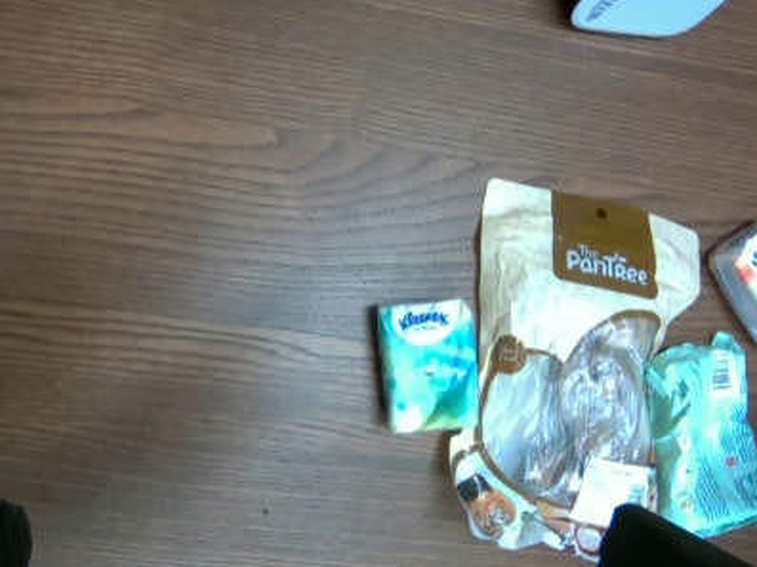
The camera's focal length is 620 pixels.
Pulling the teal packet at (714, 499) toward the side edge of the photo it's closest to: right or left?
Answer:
right
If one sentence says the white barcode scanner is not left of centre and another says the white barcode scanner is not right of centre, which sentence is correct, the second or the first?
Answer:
the first
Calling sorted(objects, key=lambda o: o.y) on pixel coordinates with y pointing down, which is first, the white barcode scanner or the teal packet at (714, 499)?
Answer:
the white barcode scanner
